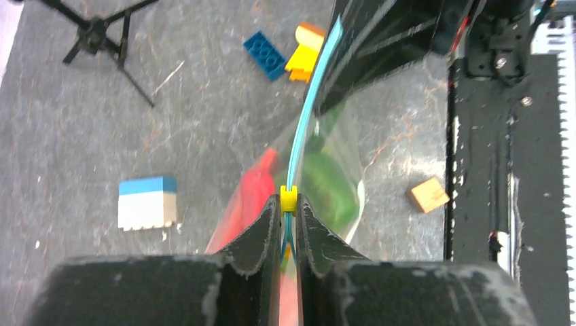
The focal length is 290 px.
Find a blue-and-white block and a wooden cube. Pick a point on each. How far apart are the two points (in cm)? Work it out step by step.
Blue-and-white block: pixel (147, 202), depth ≈ 37.2 cm
Wooden cube: pixel (428, 194), depth ≈ 31.9 cm
Difference across the image ≈ 33.3 cm
Depth difference = 37.2 - 31.9 = 5.3 cm
Straight-line distance = sqrt(difference across the image^2 + depth difference^2) = sqrt(33.3^2 + 5.3^2) = 33.7 cm
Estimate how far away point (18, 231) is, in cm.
43.4
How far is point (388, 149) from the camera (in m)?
0.364
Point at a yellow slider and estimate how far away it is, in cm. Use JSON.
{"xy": [288, 198], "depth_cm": 13.2}
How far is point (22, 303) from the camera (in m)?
0.412
